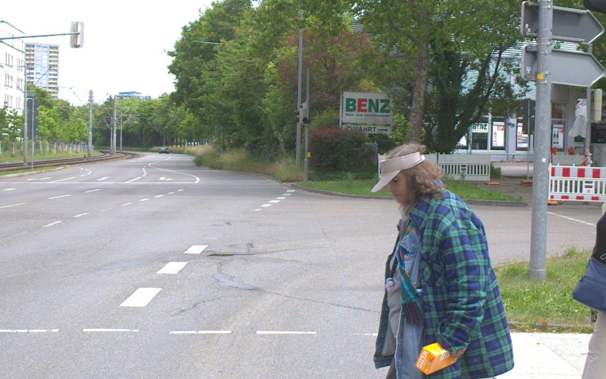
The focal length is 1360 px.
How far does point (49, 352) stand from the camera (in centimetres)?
1010

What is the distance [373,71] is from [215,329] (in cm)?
4155

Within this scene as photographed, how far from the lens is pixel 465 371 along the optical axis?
5455 mm

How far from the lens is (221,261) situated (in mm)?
17677

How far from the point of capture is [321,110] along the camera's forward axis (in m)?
58.7

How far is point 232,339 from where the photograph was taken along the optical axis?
36.0 ft

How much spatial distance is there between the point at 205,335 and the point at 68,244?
965 centimetres

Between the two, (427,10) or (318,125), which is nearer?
(427,10)

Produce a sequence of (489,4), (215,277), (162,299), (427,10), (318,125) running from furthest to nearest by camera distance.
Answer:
1. (318,125)
2. (427,10)
3. (489,4)
4. (215,277)
5. (162,299)

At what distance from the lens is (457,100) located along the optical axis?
2113 inches

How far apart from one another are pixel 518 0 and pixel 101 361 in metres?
39.9

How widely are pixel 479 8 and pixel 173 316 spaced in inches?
1220

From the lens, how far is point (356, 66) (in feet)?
193

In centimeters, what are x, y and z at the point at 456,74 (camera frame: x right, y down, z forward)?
(599, -444, 5307)

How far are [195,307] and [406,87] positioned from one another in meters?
42.7

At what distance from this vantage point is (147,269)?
16.3 metres

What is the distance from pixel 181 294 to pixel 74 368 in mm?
4364

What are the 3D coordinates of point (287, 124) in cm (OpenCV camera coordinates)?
(-73, -298, 6262)

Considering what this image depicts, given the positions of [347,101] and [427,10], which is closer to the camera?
[427,10]

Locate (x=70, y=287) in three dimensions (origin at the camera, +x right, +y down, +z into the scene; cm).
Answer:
(-247, 102, 1440)

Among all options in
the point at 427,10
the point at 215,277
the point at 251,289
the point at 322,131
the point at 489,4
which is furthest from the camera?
the point at 322,131

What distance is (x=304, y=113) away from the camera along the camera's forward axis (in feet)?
194

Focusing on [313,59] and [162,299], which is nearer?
[162,299]
